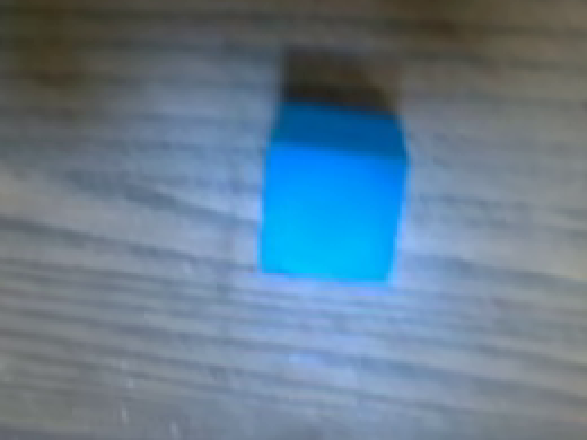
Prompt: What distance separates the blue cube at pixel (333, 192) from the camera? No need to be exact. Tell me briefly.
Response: The blue cube at pixel (333, 192) appears at a camera distance of 0.14 m.

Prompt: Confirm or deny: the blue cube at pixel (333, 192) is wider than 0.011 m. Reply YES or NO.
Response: YES.

